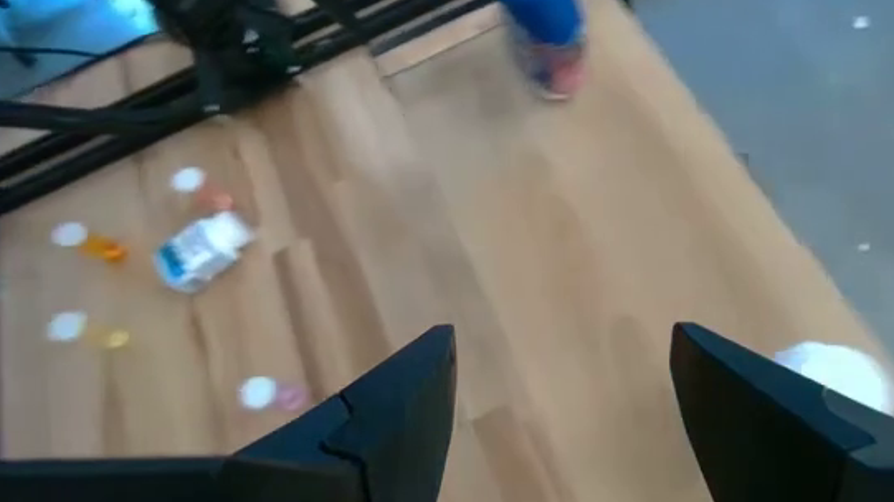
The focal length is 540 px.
Question: Cropping slivers off the image's lower edge, which object is lost sooner, the blue-lidded jar at (546, 22) or the round white cap at (838, 367)?
Answer: the round white cap

Question: After a horizontal flip of the picture, which one should I tell a viewer is the rightmost, the round white cap at (838, 367) or the blue-lidded jar at (546, 22)?
Answer: the blue-lidded jar

Question: Which side of the gripper, right or left, faces away from the round white cap at (838, 367) in the camera image?
Answer: left

Question: Which is nearer to bumping into the top border of the picture: the round white cap at (838, 367) or the blue-lidded jar at (546, 22)?
Answer: the blue-lidded jar

